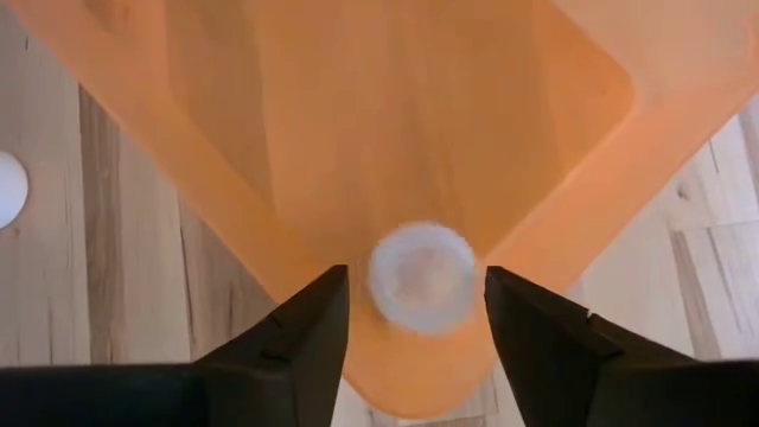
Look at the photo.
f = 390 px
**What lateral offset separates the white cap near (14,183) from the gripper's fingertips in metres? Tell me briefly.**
It comes to 0.180 m left.

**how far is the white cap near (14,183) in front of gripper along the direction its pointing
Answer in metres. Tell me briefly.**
Estimated 0.071 m.

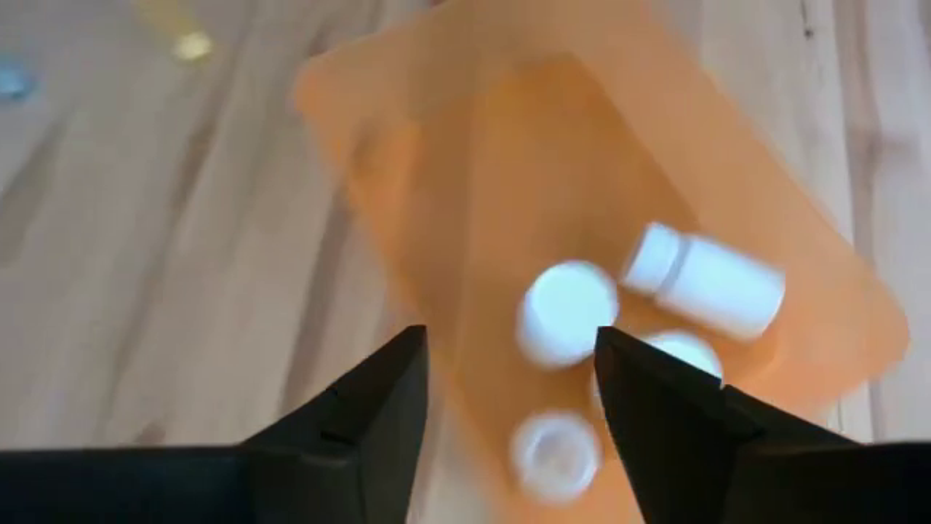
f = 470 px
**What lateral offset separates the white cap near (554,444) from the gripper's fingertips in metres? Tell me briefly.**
It comes to 0.023 m right.

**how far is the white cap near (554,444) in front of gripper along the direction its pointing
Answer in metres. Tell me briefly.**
Estimated 0.060 m.

